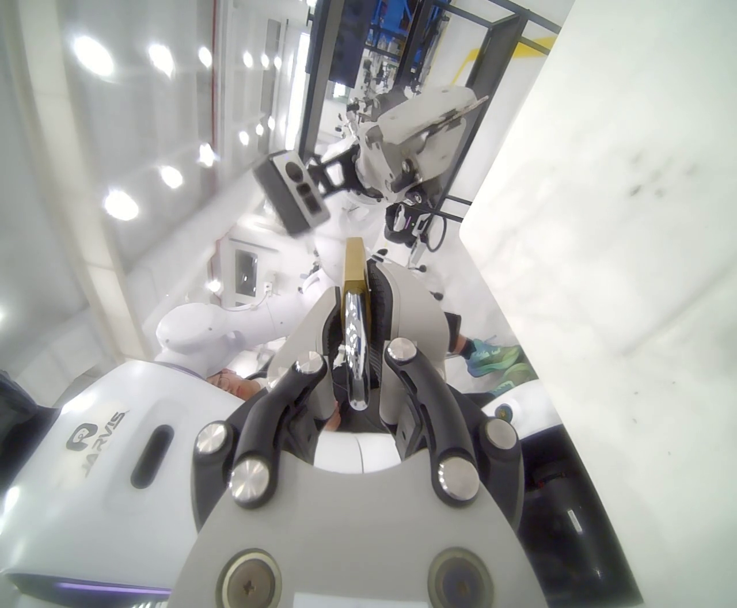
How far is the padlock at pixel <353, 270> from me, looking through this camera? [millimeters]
approx. 118 millimeters

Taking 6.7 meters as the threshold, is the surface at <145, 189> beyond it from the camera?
no

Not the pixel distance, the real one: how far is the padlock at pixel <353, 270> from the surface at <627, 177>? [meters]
approx. 0.309 meters

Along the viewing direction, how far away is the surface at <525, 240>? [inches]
approx. 15.0 inches

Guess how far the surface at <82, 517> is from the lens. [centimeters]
approx. 24.0 centimeters

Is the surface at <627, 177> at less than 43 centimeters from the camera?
yes

